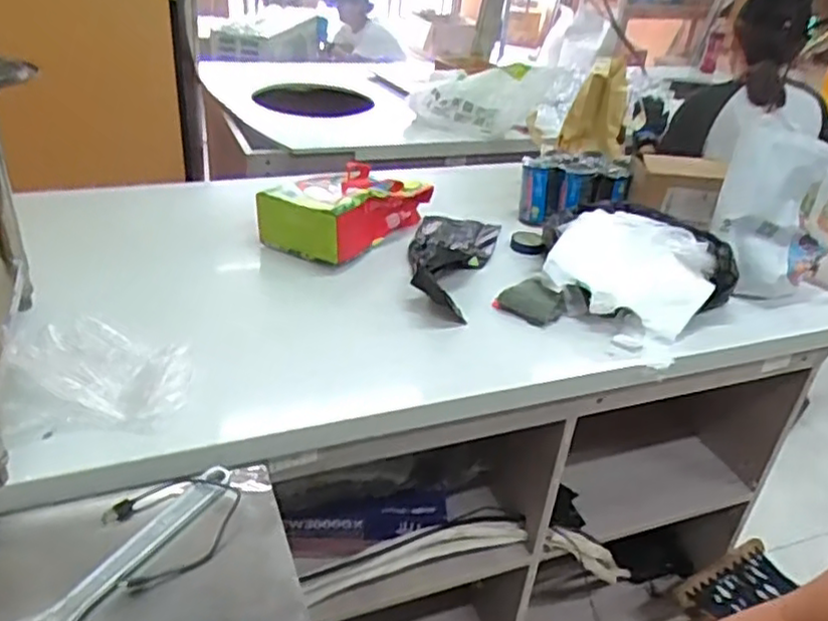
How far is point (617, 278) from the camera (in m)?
1.06
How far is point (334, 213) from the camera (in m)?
1.19
